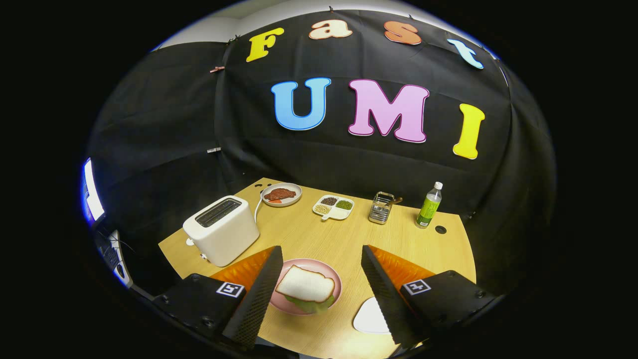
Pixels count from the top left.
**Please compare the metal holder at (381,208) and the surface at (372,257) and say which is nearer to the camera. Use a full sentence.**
The nearer to the camera, of the metal holder at (381,208) and the surface at (372,257), is the surface at (372,257).

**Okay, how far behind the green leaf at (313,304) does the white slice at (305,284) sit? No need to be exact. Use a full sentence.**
The depth gap between the green leaf at (313,304) and the farther white slice at (305,284) is 5 cm.

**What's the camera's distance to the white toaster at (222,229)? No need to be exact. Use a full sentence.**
The camera is separated from the white toaster at (222,229) by 36 cm.

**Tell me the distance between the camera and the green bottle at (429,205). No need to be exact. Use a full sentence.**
The green bottle at (429,205) has a depth from the camera of 51 cm.

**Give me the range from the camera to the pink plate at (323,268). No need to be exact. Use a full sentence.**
The camera sees the pink plate at (323,268) at a depth of 39 cm.

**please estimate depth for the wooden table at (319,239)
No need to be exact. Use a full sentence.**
The wooden table at (319,239) appears at a camera distance of 53 cm.

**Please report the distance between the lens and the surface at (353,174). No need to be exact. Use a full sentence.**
The camera depth at the surface at (353,174) is 81 cm.

